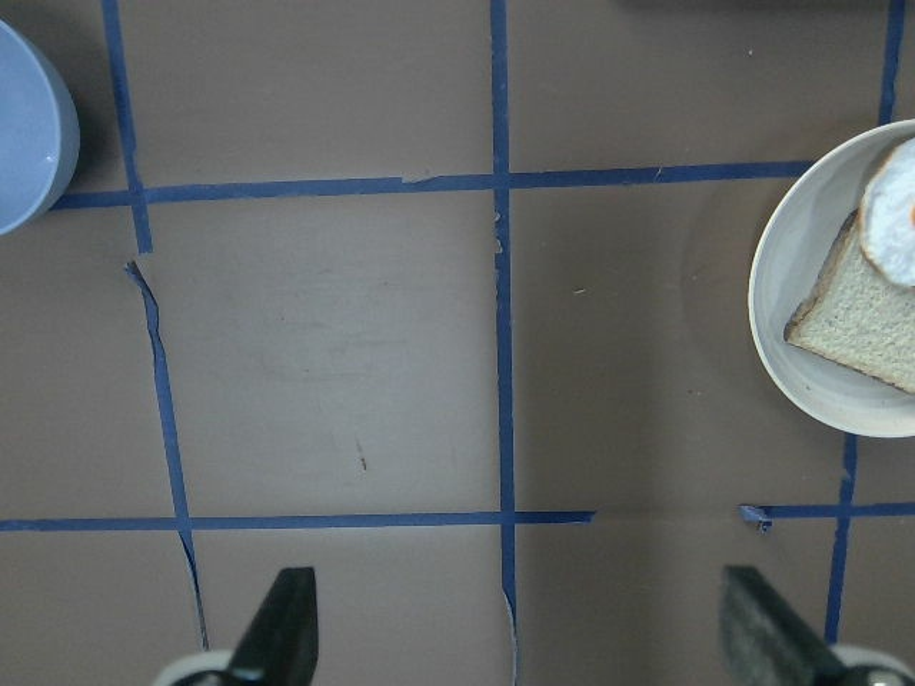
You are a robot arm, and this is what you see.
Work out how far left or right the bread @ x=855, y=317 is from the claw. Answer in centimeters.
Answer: Just about 24cm right.
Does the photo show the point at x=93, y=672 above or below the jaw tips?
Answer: In the photo, the point at x=93, y=672 is below the jaw tips.
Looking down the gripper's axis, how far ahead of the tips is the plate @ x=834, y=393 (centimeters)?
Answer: That'd be 29cm.
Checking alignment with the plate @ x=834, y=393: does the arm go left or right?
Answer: Right, as far as I can tell.
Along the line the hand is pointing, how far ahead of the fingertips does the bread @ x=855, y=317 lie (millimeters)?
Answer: 270mm or so.
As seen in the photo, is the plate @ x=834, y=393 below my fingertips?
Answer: No.
